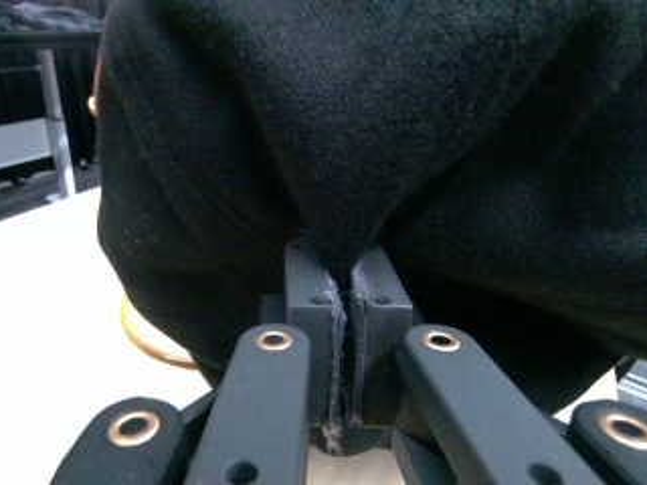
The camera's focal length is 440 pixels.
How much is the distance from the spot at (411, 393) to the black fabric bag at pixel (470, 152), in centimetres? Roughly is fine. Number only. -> 5
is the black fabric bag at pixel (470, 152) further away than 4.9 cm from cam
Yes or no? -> Yes
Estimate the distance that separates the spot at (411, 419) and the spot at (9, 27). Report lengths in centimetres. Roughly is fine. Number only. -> 130
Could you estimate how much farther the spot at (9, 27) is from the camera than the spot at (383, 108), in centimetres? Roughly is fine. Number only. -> 90
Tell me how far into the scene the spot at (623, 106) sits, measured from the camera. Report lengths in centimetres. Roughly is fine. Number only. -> 10
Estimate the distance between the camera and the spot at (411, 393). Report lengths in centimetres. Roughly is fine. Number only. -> 7
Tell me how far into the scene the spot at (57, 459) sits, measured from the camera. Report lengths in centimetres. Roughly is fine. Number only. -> 25
